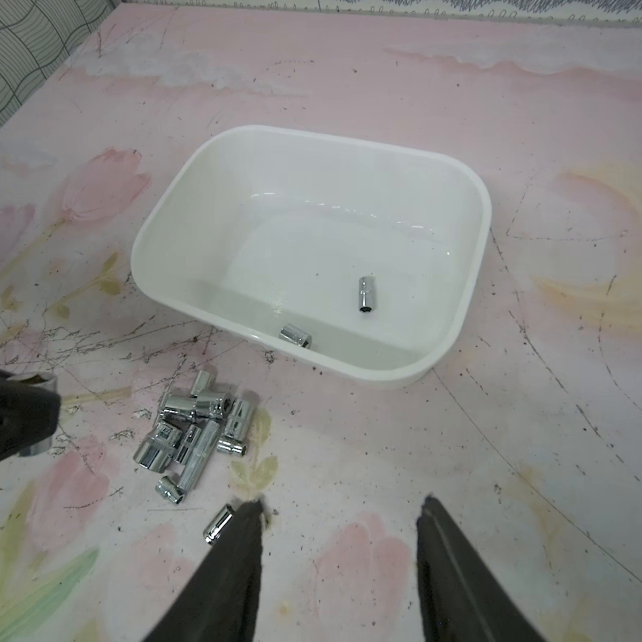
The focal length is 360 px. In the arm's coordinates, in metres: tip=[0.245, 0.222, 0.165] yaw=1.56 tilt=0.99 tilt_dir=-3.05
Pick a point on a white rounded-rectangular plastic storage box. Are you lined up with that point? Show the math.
White rounded-rectangular plastic storage box: at (327, 167)
Going straight down, the gripper lands at: (374, 529)
Offset right in the image: about -0.024 m
Offset up in the image: about 0.250 m
Image right, in the arm's axes = (cos(yaw), sin(yaw)) = (cos(1.56), sin(1.56)) = (0.011, 1.000)
Image up, in the arm's axes = (-sin(yaw), cos(yaw)) = (-1.000, 0.011)
Move = offset right * image right + offset up * image up = -0.024 * (0.011, 1.000) + 0.250 * (-1.000, 0.011) = (-0.250, -0.021) m
Goal = tip + move = (0.245, 0.222) + (-0.250, -0.021) = (-0.005, 0.201) m
Distance to move = sqrt((-0.250)^2 + (-0.021)^2) = 0.251 m
Lined up (within 0.02 m)? 0.251 >= 0.02, so no
